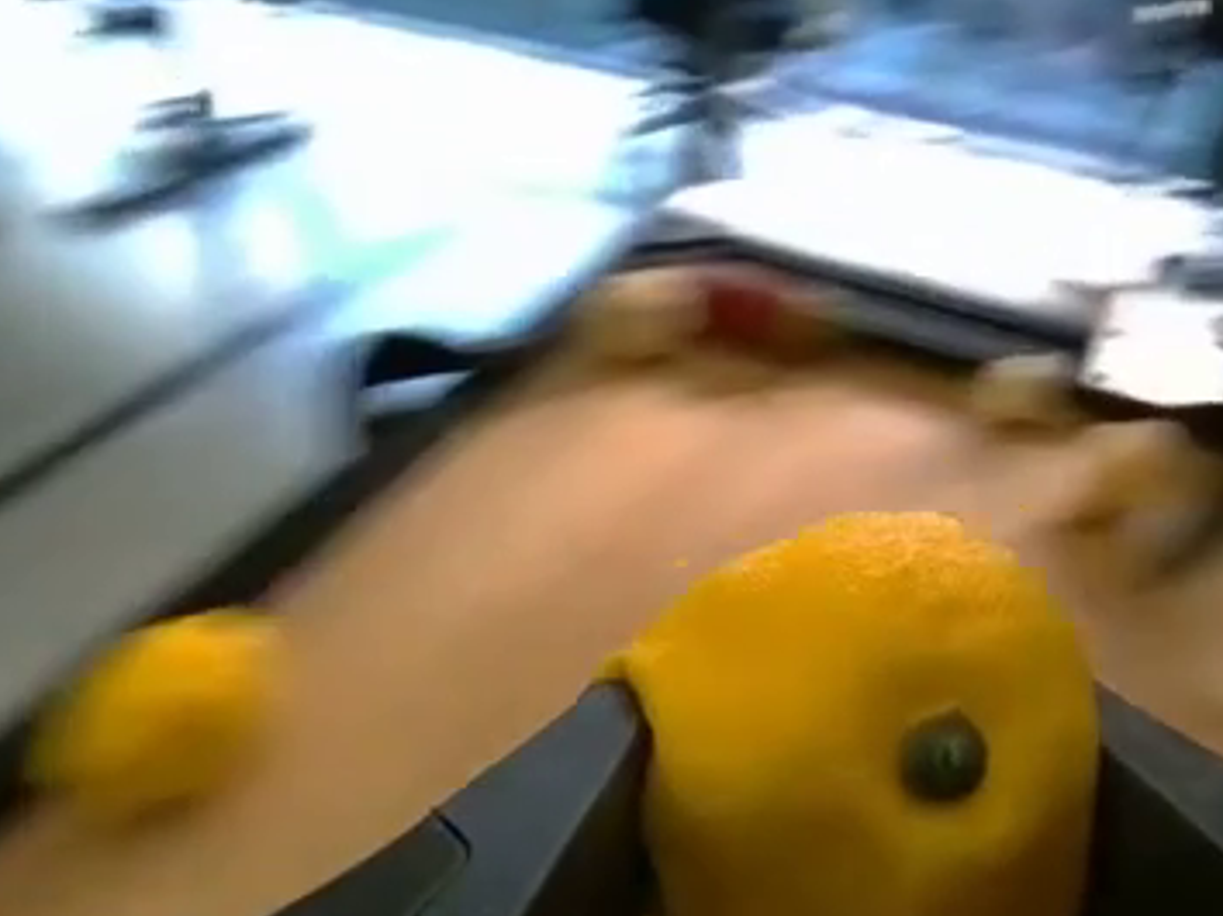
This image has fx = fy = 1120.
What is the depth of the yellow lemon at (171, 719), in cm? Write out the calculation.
Physical span ≈ 5.3 cm
Opposite edges: (108, 656), (228, 776)
Span in the image = √((228 − 108)² + (776 − 656)²) = 170 px
Distance from the camera = focal length × physical span / span in the image = 1120 × 5.3 / 170 = 34.9 cm
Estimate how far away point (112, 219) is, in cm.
254.9
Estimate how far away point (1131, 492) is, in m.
0.516
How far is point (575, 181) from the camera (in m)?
2.904
